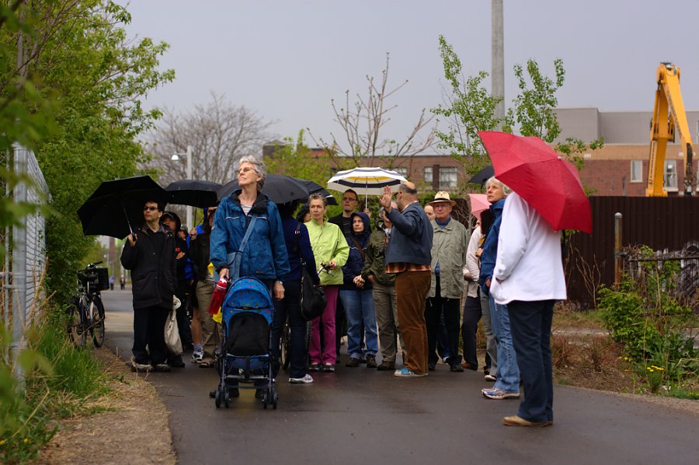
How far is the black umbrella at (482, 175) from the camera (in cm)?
1103.9
